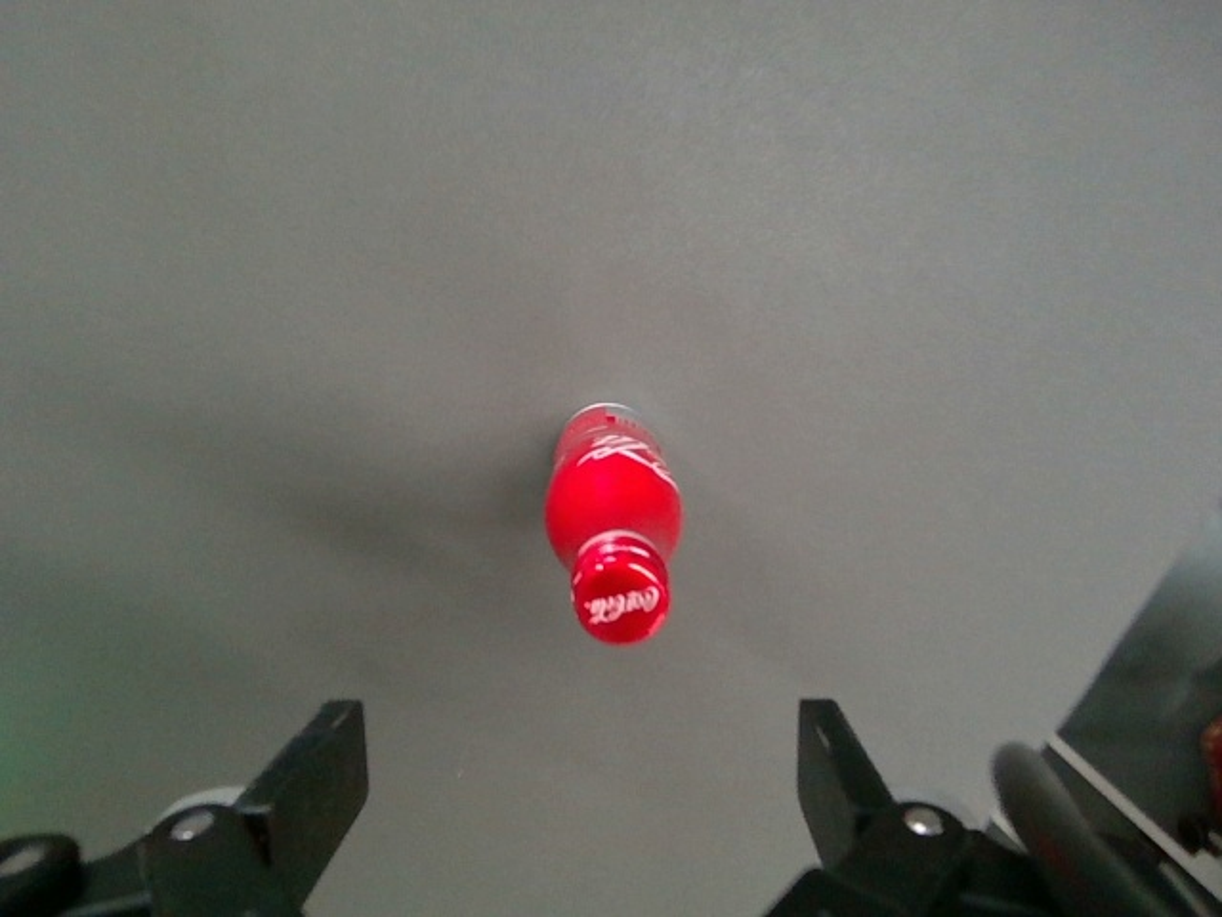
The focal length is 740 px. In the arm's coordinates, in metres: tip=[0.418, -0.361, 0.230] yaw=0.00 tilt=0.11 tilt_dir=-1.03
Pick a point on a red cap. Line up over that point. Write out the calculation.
Red cap: pixel (621, 593)
Going straight down, the gripper lands at: (574, 598)
Gap right in the picture ≈ 0.013 m
Gap up in the picture ≈ 0.002 m
Picture right, in the arm's axes = (cos(yaw), sin(yaw)) = (cos(0.00), sin(0.00)) = (1.000, 0.000)
Picture up, in the arm's axes = (-sin(yaw), cos(yaw)) = (0.000, 1.000)
Move = gap right · picture right + gap up · picture up = 0.013 · (1.000, 0.000) + 0.002 · (0.000, 1.000) = (0.013, 0.002) m
New position = tip + move = (0.418, -0.361) + (0.013, 0.002) = (0.431, -0.359) m
Length of the move = √(0.013² + 0.002²) = 0.013 m
Lined up already (within 0.02 m)? 0.013 < 0.02, so yes
